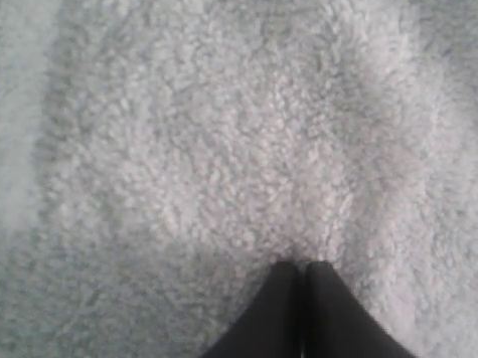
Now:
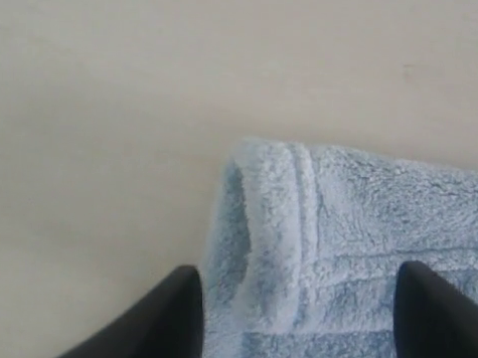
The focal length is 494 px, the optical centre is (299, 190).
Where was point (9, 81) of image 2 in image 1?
out of view
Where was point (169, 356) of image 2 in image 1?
on the gripper
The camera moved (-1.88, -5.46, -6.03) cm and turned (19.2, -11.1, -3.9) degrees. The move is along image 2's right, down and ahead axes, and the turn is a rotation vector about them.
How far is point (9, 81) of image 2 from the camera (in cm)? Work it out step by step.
Same point in image 1: out of view, so can't triangulate
Depth ≈ 16.4 cm
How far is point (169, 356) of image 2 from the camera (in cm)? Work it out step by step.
Same point in image 1: it moves with the camera, so can't triangulate
Depth ≈ 9.2 cm
